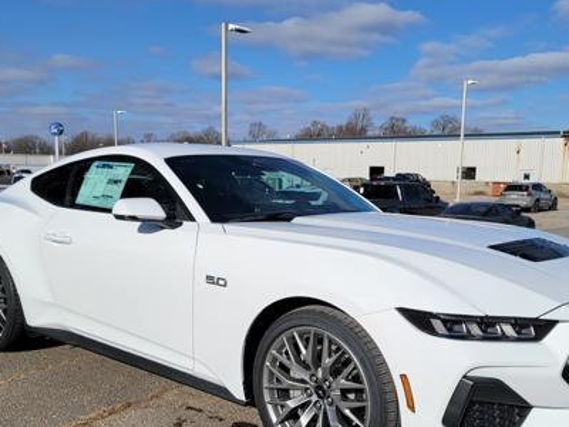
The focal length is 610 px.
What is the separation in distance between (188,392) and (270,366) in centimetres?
120

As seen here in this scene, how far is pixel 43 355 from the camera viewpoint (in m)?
4.56

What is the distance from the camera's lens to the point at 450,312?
2.37 m

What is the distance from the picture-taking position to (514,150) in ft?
166

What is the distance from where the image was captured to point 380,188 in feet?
57.9

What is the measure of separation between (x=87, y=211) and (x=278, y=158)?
4.46 feet

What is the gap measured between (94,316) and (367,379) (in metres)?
1.94

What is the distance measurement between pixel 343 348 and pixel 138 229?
59.0 inches

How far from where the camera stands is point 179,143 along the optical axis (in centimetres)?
439

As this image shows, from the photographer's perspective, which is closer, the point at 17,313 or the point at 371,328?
the point at 371,328

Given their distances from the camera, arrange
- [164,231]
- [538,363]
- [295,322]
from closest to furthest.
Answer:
[538,363] → [295,322] → [164,231]

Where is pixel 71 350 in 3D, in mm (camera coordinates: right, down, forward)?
(-1635, 1058, 4674)

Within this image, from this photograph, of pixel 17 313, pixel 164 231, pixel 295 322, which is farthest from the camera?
pixel 17 313

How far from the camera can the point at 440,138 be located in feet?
182

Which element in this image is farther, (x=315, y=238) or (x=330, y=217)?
(x=330, y=217)

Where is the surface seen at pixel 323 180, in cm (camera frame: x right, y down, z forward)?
(28, -24, 443)

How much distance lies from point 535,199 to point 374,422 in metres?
34.1

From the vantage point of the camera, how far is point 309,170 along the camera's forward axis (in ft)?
14.7

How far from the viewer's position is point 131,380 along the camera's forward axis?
4046 mm

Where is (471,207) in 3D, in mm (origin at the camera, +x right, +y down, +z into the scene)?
(5725, -186, 18633)

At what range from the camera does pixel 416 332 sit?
95.0 inches

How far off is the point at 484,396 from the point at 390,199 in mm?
14829
